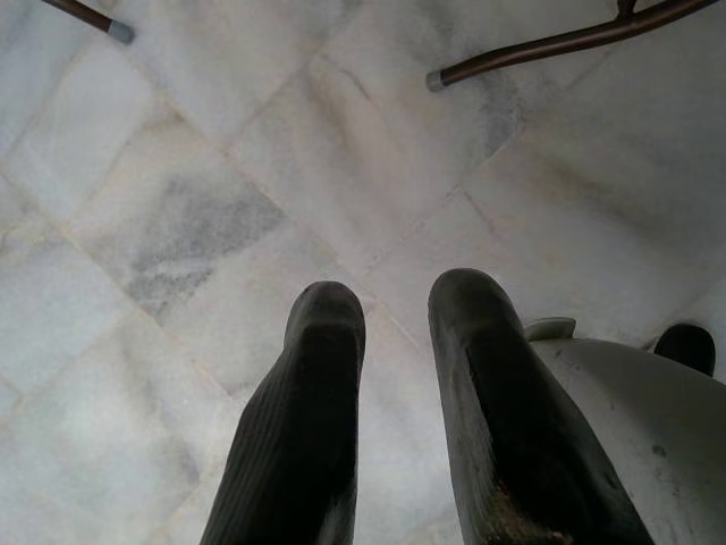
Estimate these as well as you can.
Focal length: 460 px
For this image, determine the depth of the point at (212, 102). [cm] Reply in plain English. Answer: Maybe 65.7 centimetres.
what's the real distance the point at (444, 208) to the pale tiled floor @ (171, 204)
[cm] Reply in plain English. Answer: 38.8 centimetres
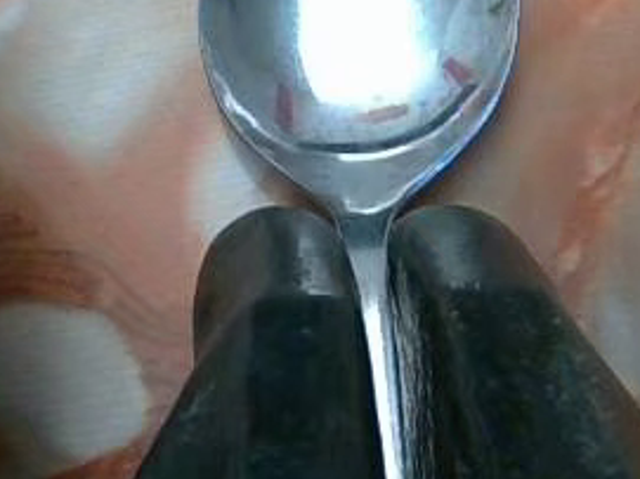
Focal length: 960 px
For this image, determine the depth of the spoon @ (362, 8). [cm] Reply in plain English. Answer: Maybe 10.1 centimetres.
what's the real distance the spoon @ (362, 8) to the point at (166, 324)
[cm] Reply in plain English. Answer: 4.0 centimetres
